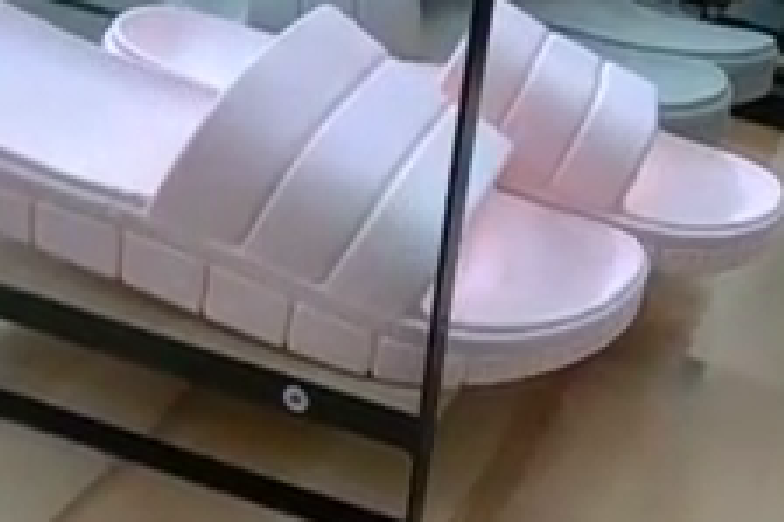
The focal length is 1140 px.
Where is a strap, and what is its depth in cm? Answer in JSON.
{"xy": [299, 190], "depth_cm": 28.0}
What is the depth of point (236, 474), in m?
0.29
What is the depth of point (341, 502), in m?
0.29
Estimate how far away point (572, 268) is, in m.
0.34
